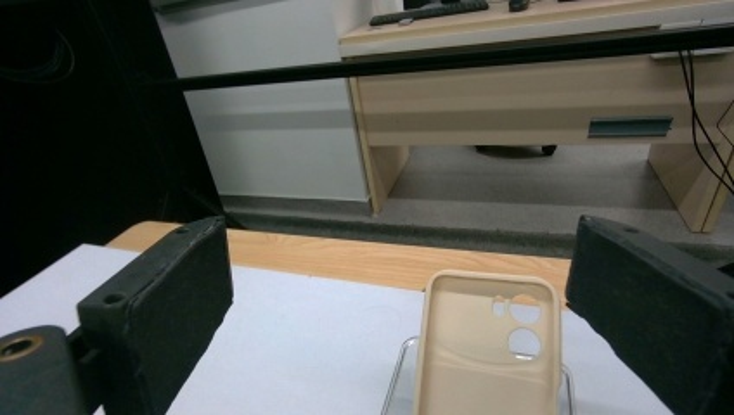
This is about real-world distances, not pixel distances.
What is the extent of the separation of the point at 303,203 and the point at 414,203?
52.1cm

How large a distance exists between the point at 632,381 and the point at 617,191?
1.563 m

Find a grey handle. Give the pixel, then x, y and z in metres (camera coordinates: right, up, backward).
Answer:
(629, 127), at (0.819, 0.248, -1.161)

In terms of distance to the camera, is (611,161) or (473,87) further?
(611,161)

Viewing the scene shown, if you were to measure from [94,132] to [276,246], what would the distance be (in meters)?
1.186

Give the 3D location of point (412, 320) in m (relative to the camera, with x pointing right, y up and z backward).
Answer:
(0.044, -0.107, -0.354)

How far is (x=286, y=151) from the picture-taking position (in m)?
1.645

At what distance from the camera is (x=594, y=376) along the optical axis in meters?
0.281

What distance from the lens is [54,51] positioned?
3.900 ft

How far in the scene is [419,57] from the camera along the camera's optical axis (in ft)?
3.139

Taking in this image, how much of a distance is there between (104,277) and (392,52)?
103.3cm

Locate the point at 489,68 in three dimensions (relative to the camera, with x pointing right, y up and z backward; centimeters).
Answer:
(39.6, 44.7, -120.8)

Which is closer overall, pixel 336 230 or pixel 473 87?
pixel 473 87

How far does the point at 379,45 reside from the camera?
1231 mm

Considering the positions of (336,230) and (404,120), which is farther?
(336,230)

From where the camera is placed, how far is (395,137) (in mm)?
1476

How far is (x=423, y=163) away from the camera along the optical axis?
205.4 cm

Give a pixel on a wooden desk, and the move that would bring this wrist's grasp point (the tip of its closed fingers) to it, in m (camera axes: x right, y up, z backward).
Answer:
[521, 95], offset (0.500, 0.369, -1.111)

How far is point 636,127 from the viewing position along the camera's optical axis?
115.4 centimetres
